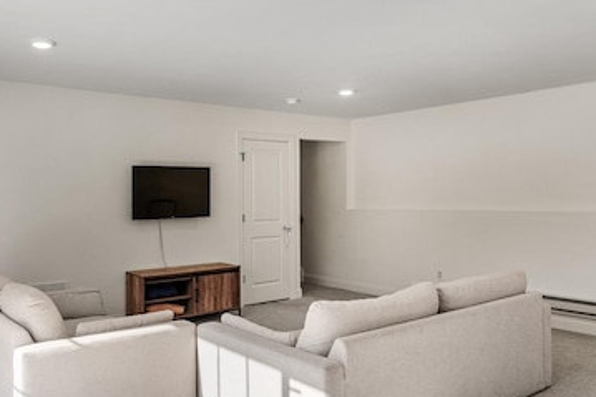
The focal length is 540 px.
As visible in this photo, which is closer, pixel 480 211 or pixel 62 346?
pixel 62 346

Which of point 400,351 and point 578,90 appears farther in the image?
point 578,90

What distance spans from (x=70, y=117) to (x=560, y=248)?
15.9ft

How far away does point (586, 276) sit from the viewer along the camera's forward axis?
5.46 m

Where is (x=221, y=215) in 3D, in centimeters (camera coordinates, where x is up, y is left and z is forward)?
(-19, 88, 602)

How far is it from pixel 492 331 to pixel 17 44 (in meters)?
3.48

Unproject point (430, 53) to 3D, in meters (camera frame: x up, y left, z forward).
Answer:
(1.05, -0.94, 4.11)

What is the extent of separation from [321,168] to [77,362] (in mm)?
5615

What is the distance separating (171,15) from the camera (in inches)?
118

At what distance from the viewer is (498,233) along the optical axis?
6021 mm

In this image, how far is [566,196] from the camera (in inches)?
224

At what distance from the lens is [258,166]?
21.0ft

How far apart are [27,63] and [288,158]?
3493 millimetres

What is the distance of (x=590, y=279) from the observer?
17.8 ft

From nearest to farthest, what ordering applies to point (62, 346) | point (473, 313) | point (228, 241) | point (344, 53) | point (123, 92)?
point (62, 346), point (473, 313), point (344, 53), point (123, 92), point (228, 241)

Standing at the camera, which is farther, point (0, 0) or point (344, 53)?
point (344, 53)

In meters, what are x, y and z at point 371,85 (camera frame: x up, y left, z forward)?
(1.05, -0.65, 5.17)

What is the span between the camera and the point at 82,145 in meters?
4.85

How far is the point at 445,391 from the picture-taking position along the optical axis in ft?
9.74

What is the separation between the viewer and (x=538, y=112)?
581 centimetres

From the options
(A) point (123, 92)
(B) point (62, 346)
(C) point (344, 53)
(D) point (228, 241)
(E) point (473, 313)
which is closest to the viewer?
(B) point (62, 346)

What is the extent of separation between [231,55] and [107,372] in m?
2.36

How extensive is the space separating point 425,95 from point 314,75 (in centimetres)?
165
